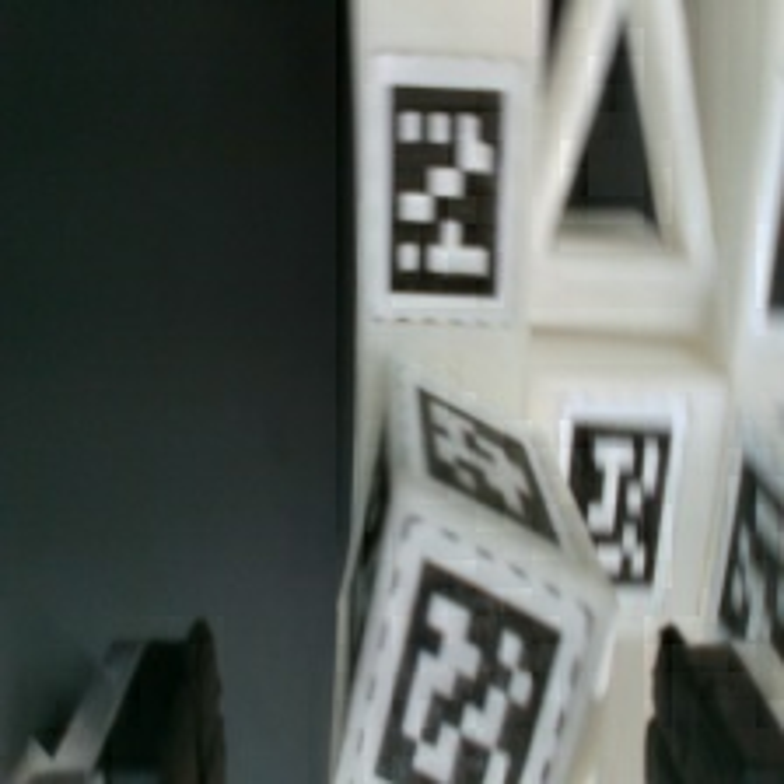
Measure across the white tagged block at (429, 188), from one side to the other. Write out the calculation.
Actual span: about 2.8 cm
Edge pixels: (362, 188), (523, 188)
Span in the image = 523 - 362 = 161 px
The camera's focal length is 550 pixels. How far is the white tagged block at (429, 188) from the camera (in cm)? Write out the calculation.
Distance from the camera = focal length * actual span / span in the image = 550 * 2.8 / 161 = 9.6 cm
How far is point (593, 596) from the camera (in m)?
0.076
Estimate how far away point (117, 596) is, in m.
0.212
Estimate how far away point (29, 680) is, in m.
0.216
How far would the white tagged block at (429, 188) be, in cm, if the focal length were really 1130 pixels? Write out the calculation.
Distance from the camera = focal length * actual span / span in the image = 1130 * 2.8 / 161 = 19.7 cm
